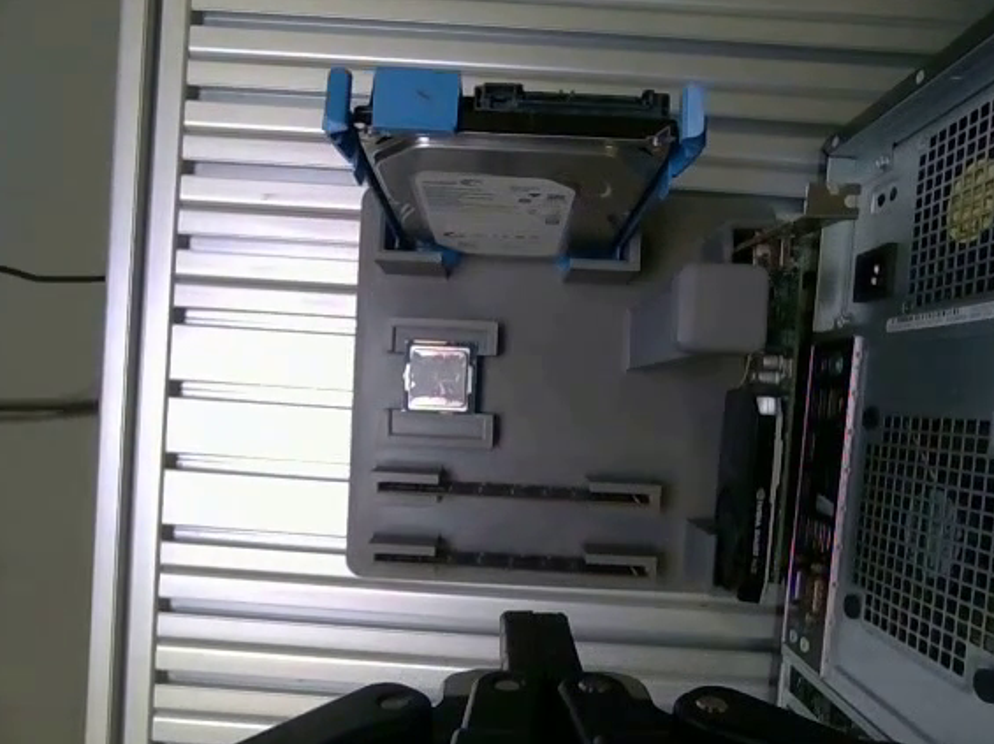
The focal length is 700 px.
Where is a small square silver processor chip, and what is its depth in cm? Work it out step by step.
Position in the image: (440, 368)
Opposite edges: (403, 378), (472, 378)
Apparent size = 472 - 403 = 69 px
Real size ~ 3.4 cm
Distance from the camera = focal length * real size / apparent size = 700 * 3.4 / 69 = 34.5 cm
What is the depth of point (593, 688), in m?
0.11
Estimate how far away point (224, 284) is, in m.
0.37
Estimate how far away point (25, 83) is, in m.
1.20
